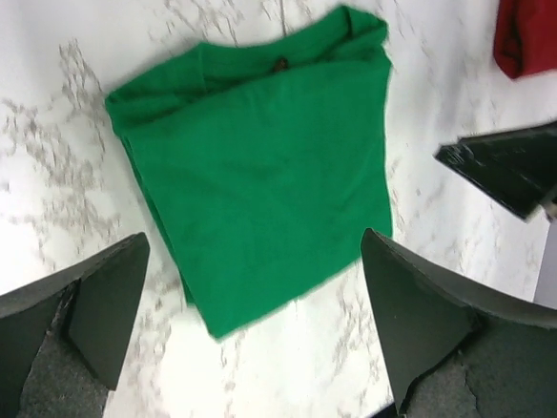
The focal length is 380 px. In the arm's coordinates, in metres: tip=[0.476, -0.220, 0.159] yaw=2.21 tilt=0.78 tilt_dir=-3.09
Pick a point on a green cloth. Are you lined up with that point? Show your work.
Green cloth: at (258, 162)
Spot straight below the gripper: (173, 182)
Error right in the image ≈ 0.065 m
Error up in the image ≈ 0.007 m
Image right, in the arm's axes = (cos(yaw), sin(yaw)) = (cos(2.21), sin(2.21)) = (-0.597, 0.803)
Image up, in the arm's axes = (-sin(yaw), cos(yaw)) = (-0.803, -0.597)
Move = error right · image right + error up · image up = 0.065 · (-0.597, 0.803) + 0.007 · (-0.803, -0.597) = (-0.044, 0.048) m
Goal = tip + move = (0.476, -0.220) + (-0.044, 0.048) = (0.432, -0.172) m
Length of the move = √((-0.044)² + 0.048²) = 0.065 m
Lined up (within 0.02 m)? 0.065 ≥ 0.02, so no
